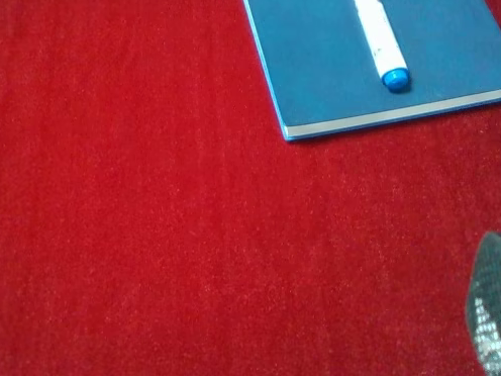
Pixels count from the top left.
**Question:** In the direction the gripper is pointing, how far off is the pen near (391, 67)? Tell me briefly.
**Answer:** It's 25.9 cm.

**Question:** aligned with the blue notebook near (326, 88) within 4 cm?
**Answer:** no

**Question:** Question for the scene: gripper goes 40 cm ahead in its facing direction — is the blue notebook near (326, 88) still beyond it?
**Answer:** no

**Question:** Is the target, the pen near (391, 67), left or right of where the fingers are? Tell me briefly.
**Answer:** Easy: right.

